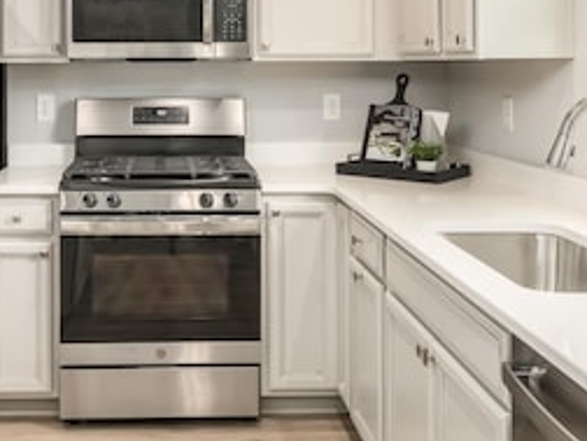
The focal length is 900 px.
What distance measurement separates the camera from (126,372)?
10.9 feet

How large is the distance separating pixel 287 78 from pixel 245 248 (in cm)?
102

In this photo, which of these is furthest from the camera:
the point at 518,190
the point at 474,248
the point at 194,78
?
the point at 194,78

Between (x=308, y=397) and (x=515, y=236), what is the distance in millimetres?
1363

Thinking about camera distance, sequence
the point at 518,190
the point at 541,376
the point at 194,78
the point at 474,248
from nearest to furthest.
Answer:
the point at 541,376 → the point at 474,248 → the point at 518,190 → the point at 194,78

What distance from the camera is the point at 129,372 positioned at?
10.9 ft

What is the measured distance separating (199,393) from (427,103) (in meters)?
1.70

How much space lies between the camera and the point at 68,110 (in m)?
3.89

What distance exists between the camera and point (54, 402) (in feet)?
11.3

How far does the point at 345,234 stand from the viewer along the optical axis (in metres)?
3.33

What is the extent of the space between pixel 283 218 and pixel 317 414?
79 centimetres

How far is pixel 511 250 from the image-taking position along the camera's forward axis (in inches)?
98.3

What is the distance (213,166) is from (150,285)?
0.59 meters

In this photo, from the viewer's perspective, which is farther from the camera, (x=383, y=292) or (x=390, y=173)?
(x=390, y=173)

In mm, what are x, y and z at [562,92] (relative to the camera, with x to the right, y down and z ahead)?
(851, -416, 2988)

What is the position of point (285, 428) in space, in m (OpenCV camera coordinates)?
(-0.04, 0.77, 3.44)

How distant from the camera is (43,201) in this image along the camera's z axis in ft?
10.7

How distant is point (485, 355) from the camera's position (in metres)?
1.83

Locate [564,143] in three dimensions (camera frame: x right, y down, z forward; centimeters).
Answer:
(60, -18, 209)

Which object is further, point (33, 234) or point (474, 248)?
point (33, 234)

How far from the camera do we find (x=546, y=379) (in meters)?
1.57

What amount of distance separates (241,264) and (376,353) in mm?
711

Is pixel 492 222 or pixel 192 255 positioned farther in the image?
pixel 192 255
